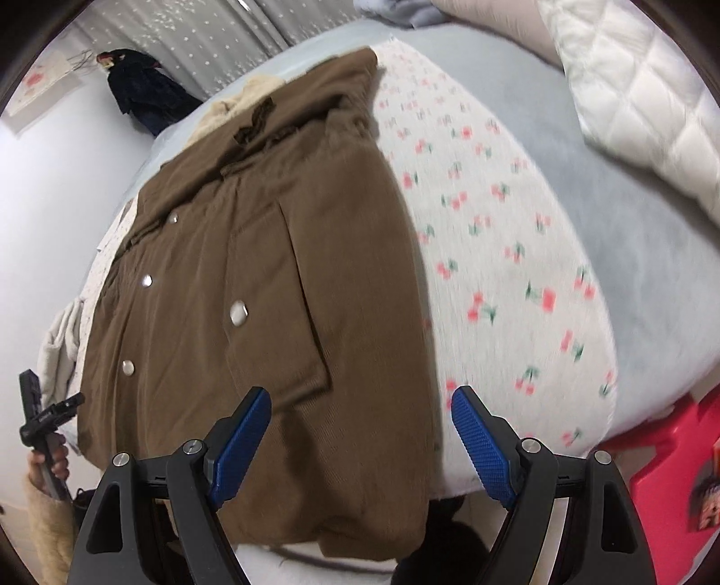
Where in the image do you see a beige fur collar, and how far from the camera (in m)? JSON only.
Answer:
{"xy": [234, 106], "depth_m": 0.423}

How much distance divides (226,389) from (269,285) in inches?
2.92

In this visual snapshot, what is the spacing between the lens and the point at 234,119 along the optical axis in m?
0.319

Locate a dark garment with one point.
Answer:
(144, 95)

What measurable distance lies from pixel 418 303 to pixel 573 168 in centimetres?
18.6

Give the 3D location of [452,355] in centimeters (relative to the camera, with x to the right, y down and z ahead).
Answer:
(5.1, 2.2, 14.8)

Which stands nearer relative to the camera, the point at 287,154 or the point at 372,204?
the point at 372,204

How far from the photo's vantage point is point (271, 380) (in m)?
0.149

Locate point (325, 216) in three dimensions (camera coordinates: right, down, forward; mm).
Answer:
(-24, -66, 176)

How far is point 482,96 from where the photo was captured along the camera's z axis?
22.4cm

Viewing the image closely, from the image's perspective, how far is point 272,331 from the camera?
0.161 m

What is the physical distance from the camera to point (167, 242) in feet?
0.959

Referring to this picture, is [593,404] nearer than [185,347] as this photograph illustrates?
Yes

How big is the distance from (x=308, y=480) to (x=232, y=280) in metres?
0.149

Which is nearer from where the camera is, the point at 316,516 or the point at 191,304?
the point at 316,516

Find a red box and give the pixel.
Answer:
(666, 486)

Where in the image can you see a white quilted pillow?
(639, 104)

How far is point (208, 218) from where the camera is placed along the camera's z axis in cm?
26.4

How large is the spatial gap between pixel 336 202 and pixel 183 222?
0.250 meters

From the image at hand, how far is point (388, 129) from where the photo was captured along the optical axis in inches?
9.07

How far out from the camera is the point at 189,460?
62 millimetres
